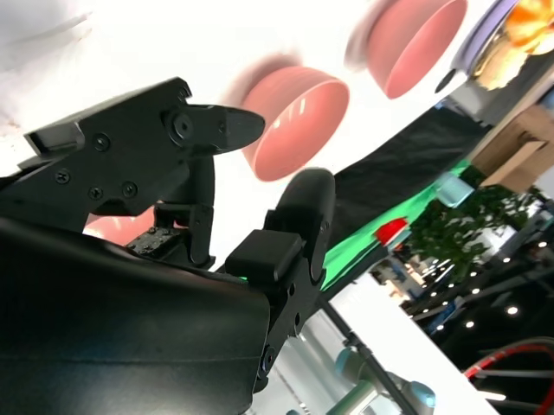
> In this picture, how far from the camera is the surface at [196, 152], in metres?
0.096 metres
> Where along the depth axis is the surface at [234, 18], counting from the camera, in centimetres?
24.0 centimetres
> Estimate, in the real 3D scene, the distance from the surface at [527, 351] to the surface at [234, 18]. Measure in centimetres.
455.2 centimetres
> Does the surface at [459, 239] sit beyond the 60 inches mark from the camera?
yes
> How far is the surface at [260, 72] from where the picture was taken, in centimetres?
30.1 centimetres
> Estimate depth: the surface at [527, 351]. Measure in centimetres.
355.9 centimetres
